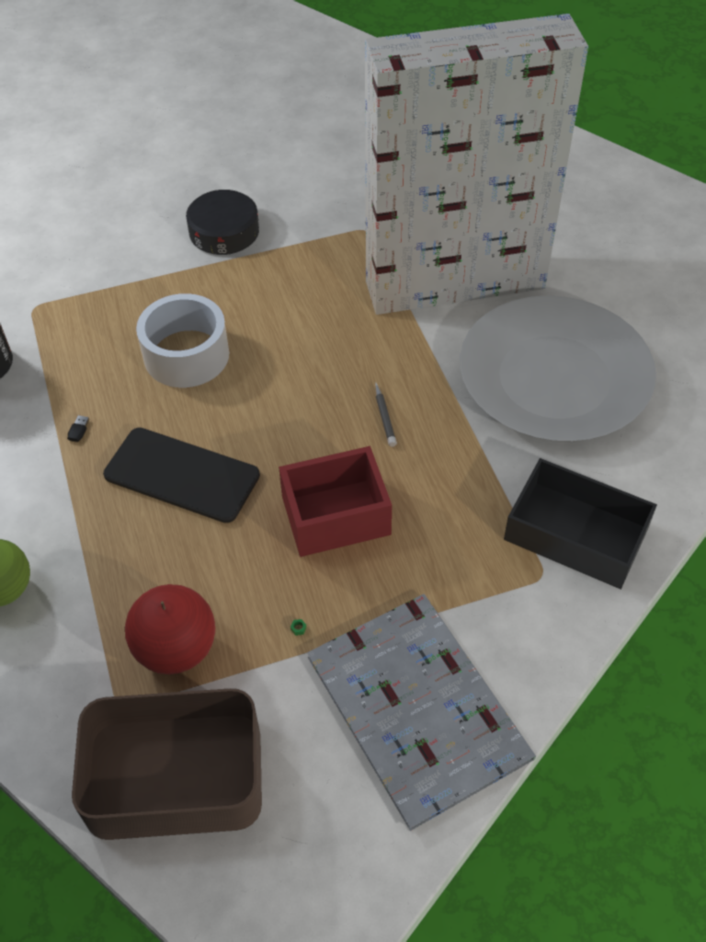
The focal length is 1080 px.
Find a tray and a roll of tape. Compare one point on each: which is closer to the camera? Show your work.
Tray: at (579, 522), depth ≈ 104.2 cm
Roll of tape: at (178, 320), depth ≈ 119.1 cm
Compare the depths: 104.2 < 119.1
Answer: tray
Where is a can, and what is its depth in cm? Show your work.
Position in the image: (222, 222)
Opposite edges: (187, 228), (257, 216)
Size in the image = sqrt((257 - 187)^2 + (228 - 216)^2) = 71 px
Real size ≈ 8.3 cm
Distance = focal length * real size / size in the image = 1080 * 8.3 / 71 = 126.3 cm
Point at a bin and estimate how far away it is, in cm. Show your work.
Position in the image: (168, 763)
Opposite edges: (161, 693), (171, 834)
Size in the image = sqrt((171 - 161)^2 + (834 - 693)^2) = 141 px
Real size ≈ 11.2 cm
Distance = focal length * real size / size in the image = 1080 * 11.2 / 141 = 85.8 cm
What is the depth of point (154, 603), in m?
0.92
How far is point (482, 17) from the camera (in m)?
2.98
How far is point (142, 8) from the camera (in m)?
1.60
